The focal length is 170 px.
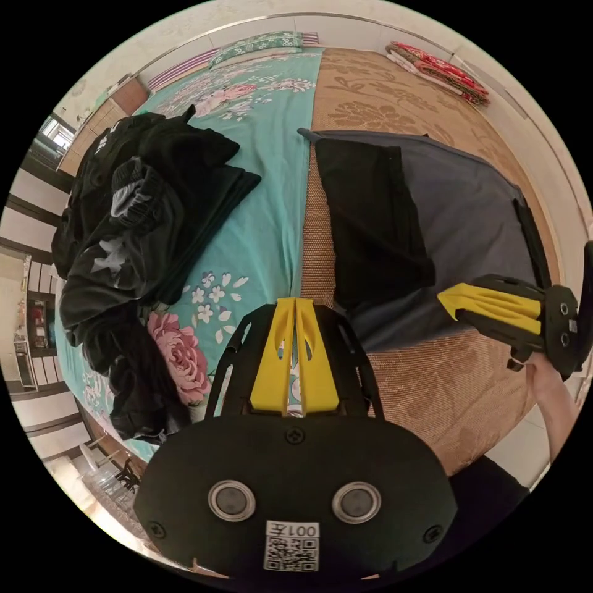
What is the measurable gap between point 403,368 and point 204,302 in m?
0.247

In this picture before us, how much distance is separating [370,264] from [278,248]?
0.341ft

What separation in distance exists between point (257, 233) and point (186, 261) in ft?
0.304

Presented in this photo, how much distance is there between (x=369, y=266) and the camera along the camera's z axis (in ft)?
0.582

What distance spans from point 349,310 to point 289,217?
125mm

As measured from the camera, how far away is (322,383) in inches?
2.70

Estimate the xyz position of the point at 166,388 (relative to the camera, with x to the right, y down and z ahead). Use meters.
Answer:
(-0.176, 0.116, 0.175)

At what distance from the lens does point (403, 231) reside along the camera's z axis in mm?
181

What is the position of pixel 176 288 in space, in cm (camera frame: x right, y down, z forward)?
(-14.8, -1.5, 18.3)

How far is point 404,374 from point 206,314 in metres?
0.244

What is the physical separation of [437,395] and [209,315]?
12.26 inches

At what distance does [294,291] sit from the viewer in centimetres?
18.5

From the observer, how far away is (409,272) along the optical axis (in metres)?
0.175

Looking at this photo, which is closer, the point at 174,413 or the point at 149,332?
the point at 174,413

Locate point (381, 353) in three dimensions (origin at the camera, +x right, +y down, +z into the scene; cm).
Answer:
(9.2, 5.7, 17.5)

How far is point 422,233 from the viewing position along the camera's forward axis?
183 millimetres

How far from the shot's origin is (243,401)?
0.198 ft

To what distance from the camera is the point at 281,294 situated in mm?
186

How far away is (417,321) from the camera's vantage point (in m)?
0.174
